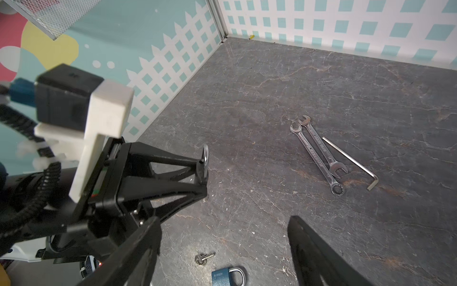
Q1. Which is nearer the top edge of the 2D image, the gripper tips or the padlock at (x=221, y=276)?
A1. the gripper tips

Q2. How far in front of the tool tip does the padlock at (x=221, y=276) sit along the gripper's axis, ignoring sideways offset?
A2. 9.2 cm

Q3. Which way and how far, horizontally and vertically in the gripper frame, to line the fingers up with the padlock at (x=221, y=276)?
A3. left: 0.4 cm, then down: 25.7 cm

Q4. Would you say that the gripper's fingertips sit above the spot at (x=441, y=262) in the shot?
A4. yes

